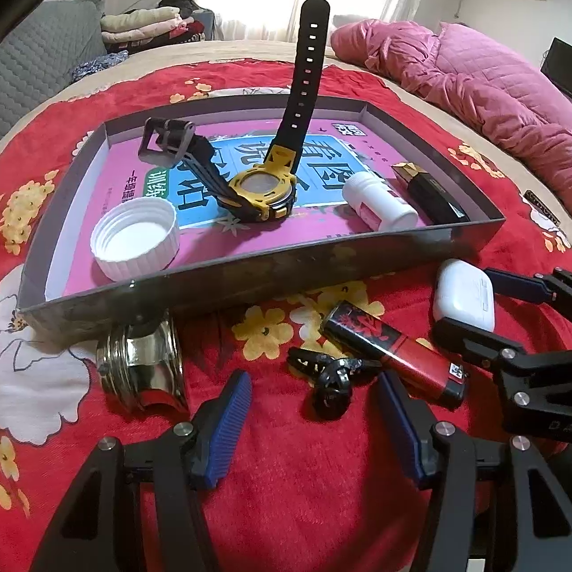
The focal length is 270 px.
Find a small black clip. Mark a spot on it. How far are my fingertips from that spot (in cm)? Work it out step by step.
Where the fingertips would meet: at (315, 375), depth ~ 13.1 cm
Small black clip: at (332, 376), depth ~ 10.7 cm
Forward = object depth - fingertip depth = 10.7 - 13.1 = -2.4 cm
Right of the fingertips ~ 0.7 cm
Down from the fingertips ~ -0.6 cm
Total distance = sqrt(forward**2 + right**2 + down**2) = sqrt((-2.4)**2 + 0.7**2 + (-0.6)**2) = 2.6 cm
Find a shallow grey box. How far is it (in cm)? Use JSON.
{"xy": [274, 278], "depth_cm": 11.8}
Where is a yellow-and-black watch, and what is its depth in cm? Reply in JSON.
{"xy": [265, 194], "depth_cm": 13.9}
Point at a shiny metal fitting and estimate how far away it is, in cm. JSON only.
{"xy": [140, 372], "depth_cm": 7.5}
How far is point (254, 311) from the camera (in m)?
0.129
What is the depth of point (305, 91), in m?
0.124
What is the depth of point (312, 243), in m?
0.107
